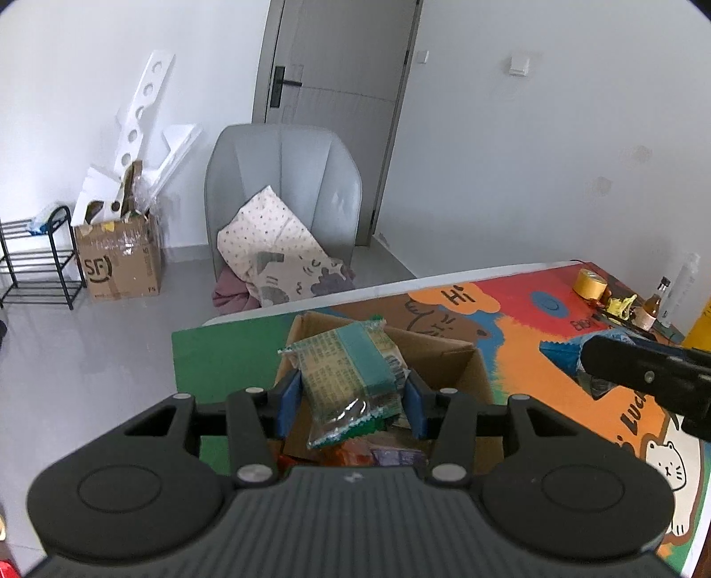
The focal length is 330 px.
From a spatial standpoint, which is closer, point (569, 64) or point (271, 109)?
point (569, 64)

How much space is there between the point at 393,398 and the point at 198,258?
1.90m

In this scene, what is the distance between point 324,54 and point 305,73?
0.505ft

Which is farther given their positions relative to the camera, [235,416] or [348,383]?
[348,383]

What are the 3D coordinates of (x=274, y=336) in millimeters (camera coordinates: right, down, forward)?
(-92, 45, 383)

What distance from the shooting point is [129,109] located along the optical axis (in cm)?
110.0

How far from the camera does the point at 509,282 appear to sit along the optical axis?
2.025ft

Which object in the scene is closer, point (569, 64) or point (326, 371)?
point (326, 371)

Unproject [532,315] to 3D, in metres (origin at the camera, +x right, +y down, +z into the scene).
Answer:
(0.320, 0.030, 0.530)

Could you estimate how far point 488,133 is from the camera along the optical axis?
1265mm

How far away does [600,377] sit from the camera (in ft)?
0.38

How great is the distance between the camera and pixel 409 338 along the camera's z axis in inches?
10.41

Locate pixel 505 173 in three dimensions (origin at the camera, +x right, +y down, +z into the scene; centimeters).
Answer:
(65.3, -53.3, 124.0)

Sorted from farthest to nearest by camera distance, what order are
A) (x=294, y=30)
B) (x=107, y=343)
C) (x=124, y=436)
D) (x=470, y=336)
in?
(x=294, y=30)
(x=107, y=343)
(x=470, y=336)
(x=124, y=436)

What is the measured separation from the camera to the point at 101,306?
51.96 inches

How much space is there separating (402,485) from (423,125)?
6.256ft

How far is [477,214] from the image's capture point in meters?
1.42

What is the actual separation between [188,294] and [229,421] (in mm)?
1672

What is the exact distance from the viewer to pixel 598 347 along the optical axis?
0.12m

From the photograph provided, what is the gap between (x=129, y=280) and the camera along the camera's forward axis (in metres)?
1.35

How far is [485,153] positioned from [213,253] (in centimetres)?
120.8

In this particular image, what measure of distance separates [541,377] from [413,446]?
0.905 feet

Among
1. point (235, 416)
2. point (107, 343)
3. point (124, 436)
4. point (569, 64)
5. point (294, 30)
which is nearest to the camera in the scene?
point (124, 436)
